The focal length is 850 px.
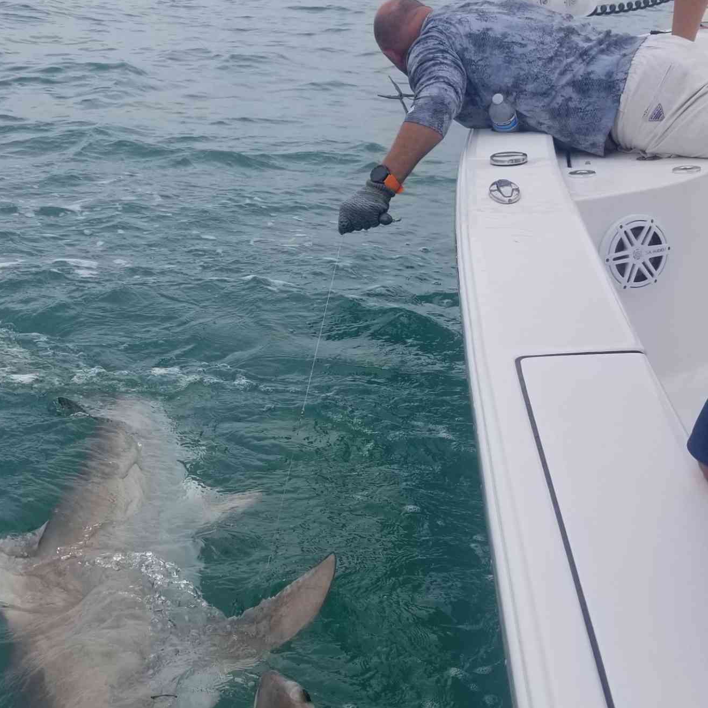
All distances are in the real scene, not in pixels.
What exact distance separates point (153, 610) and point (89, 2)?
67.5 feet

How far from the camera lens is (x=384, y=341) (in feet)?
17.5

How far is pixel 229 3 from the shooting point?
23014 millimetres

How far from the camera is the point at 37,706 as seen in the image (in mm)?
2771

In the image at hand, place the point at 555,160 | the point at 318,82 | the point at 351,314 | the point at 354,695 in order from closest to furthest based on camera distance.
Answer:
the point at 354,695 → the point at 555,160 → the point at 351,314 → the point at 318,82

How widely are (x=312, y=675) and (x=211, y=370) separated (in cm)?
239

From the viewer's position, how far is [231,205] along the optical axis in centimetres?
767

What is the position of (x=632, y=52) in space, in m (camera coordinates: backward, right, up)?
(-3.99, 1.31, 1.42)

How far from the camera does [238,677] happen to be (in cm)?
285

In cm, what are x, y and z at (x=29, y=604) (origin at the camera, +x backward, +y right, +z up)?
(-318, -122, -94)

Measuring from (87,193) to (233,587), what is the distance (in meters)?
5.43

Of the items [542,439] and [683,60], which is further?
[683,60]

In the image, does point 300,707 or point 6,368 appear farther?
point 6,368

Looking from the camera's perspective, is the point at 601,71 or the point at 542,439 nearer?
the point at 542,439

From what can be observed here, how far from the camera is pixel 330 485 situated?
155 inches

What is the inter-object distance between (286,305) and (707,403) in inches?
167

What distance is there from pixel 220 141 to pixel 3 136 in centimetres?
241

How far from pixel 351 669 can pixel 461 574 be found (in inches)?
24.5

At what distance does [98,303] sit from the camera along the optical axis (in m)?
5.66

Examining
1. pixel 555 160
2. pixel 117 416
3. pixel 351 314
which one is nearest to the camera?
pixel 555 160

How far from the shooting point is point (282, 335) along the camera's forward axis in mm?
5417

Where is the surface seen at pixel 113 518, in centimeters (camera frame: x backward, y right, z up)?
(-367, -104, -71)

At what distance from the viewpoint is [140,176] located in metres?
8.36
